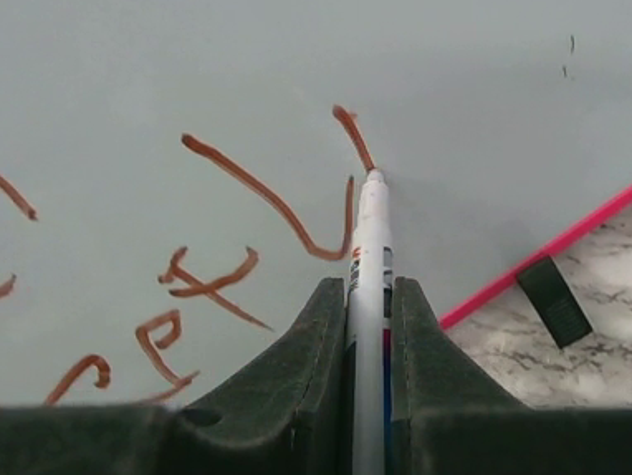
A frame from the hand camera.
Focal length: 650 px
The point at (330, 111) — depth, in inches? About 6.8 inches.
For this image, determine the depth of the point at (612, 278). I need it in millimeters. About 220 millimeters.
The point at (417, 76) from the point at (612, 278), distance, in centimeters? About 11.0 centimeters.
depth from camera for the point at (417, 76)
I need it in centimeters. About 17.0 centimeters.
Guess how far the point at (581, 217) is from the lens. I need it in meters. About 0.204 meters.
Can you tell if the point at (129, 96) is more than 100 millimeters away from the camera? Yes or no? Yes.
